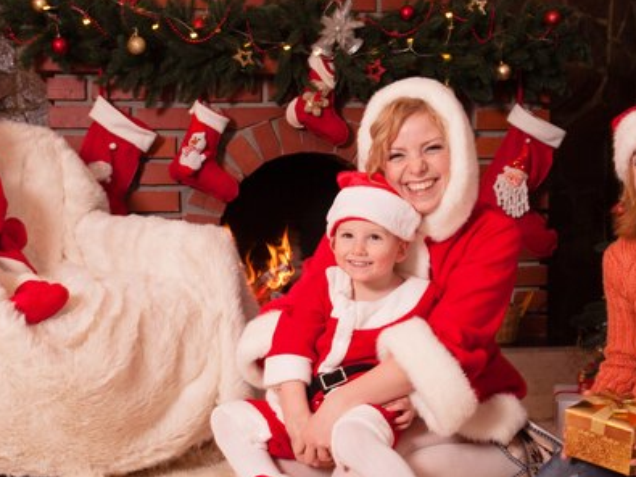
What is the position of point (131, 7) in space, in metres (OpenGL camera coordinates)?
(-0.59, 0.73, -2.95)

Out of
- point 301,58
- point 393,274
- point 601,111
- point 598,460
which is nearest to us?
point 598,460

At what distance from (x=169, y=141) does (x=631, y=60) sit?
2209 mm

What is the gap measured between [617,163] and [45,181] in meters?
1.56

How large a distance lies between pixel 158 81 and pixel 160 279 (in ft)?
3.24

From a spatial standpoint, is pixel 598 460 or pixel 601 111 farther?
pixel 601 111

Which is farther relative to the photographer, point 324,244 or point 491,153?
point 491,153

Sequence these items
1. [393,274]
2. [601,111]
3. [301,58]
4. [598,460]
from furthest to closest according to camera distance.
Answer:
[601,111], [301,58], [393,274], [598,460]

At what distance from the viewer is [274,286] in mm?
3343

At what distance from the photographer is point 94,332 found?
2025 millimetres

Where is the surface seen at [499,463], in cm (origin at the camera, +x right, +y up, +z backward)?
(41, -51, -202)

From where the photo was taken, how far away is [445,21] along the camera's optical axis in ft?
9.97

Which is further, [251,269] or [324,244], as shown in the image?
[251,269]

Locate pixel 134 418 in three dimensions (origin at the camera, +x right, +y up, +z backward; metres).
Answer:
(-0.43, -0.42, -2.10)

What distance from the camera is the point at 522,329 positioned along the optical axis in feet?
11.0

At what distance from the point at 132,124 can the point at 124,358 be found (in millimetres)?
1210

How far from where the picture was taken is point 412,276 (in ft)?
6.60

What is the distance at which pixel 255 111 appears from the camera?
10.5 feet

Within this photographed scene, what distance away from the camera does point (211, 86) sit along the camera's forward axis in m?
3.09

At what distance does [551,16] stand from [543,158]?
479mm

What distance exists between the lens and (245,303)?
2364 mm

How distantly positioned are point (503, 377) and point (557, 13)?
1.55 meters

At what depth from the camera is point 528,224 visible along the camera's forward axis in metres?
3.21
